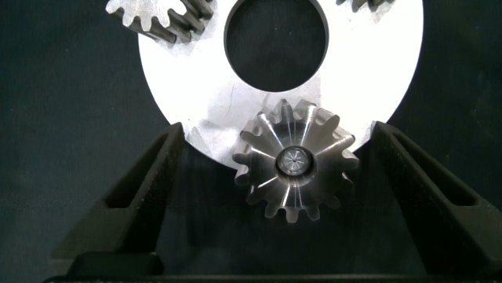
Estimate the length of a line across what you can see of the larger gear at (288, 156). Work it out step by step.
True size ≈ 4.6 cm
Endpoints: (246, 127), (337, 190)
Size in the image = sqrt((337 - 246)^2 + (190 - 127)^2) = 111 px
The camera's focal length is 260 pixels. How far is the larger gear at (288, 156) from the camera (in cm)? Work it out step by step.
Distance = focal length * true size / size in the image = 260 * 4.6 / 111 = 10.8 cm
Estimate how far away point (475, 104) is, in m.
0.13
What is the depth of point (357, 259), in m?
0.15
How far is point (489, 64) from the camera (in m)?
0.12
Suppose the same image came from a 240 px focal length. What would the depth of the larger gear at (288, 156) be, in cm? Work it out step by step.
Distance = focal length * true size / size in the image = 240 * 4.6 / 111 = 9.9 cm
